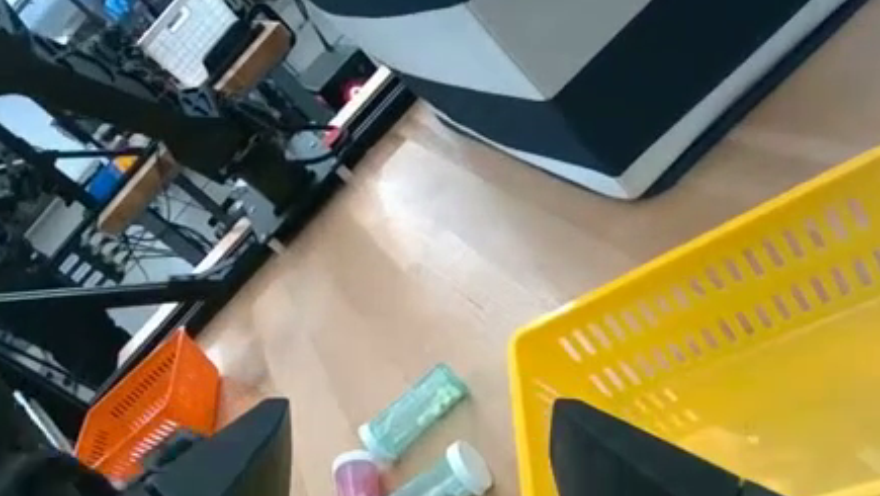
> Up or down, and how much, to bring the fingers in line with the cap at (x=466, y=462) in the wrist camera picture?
Looks like 120mm down.
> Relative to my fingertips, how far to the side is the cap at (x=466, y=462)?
Probably 36mm to the right.
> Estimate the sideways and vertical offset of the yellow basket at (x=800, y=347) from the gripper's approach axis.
Shift 157mm to the right and 45mm down.
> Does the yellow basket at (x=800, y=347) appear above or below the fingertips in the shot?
The yellow basket at (x=800, y=347) appears above the fingertips in the shot.
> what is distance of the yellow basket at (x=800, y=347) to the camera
Close to 253mm.
